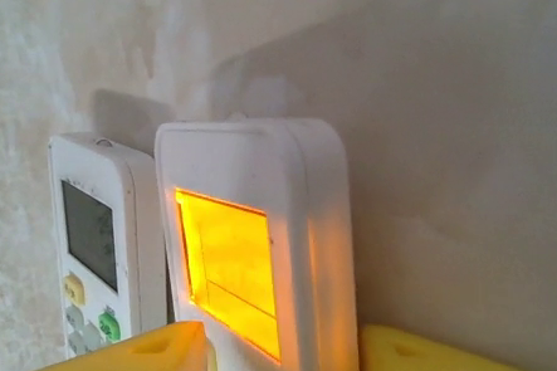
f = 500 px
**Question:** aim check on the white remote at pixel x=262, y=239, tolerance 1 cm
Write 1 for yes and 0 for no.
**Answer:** 0

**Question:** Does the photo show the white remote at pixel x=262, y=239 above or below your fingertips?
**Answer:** above

